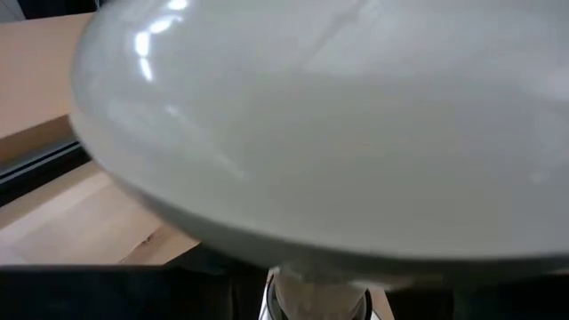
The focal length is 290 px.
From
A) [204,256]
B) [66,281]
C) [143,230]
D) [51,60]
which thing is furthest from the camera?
[51,60]

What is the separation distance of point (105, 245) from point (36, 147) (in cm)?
19.2

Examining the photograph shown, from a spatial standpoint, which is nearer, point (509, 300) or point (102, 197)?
point (509, 300)

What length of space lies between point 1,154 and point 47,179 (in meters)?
0.083

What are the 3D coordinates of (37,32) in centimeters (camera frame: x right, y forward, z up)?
(-59.5, 68.1, 31.2)

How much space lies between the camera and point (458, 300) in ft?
0.182

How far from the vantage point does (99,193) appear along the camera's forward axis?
0.257 m

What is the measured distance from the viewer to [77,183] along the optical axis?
268 mm

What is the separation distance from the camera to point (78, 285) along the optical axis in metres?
0.036

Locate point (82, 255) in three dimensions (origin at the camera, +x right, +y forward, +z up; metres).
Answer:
(-0.146, 0.203, -0.066)

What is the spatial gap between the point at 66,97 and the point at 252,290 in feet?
1.458

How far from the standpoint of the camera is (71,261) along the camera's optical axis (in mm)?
198

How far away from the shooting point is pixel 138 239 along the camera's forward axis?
21.6 centimetres

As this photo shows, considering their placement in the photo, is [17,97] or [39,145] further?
[17,97]

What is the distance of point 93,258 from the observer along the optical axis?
0.661 feet

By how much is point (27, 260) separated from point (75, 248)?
0.028 meters

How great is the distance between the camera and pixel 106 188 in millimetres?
262

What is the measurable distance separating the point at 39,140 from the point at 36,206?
0.121m

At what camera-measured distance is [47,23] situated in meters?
0.767

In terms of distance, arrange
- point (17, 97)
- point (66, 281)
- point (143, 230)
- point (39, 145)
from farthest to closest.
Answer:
point (17, 97) > point (39, 145) > point (143, 230) > point (66, 281)

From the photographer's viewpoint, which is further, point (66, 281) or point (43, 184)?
point (43, 184)

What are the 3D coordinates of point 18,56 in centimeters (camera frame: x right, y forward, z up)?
(-50.2, 53.3, 19.9)

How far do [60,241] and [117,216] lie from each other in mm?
40
